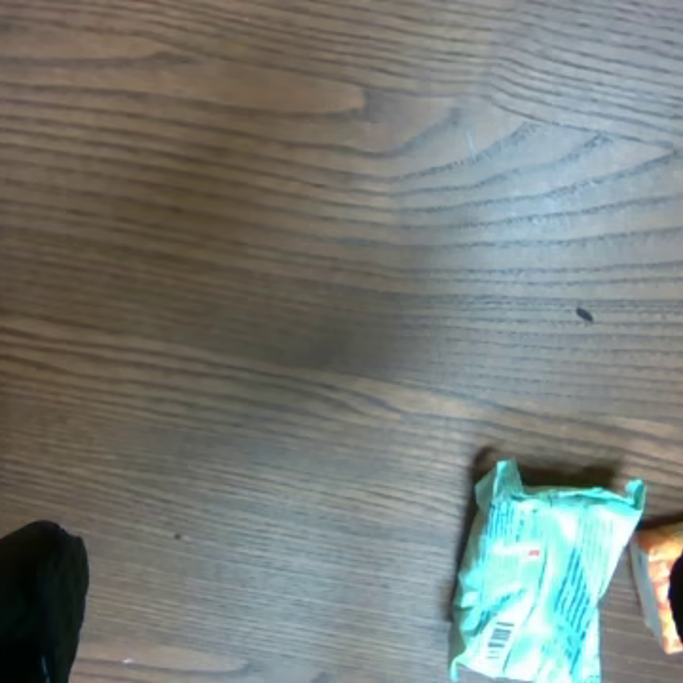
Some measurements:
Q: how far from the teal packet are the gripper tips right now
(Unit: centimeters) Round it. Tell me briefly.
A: The teal packet is located 19 centimeters from the end effector's fingertips.
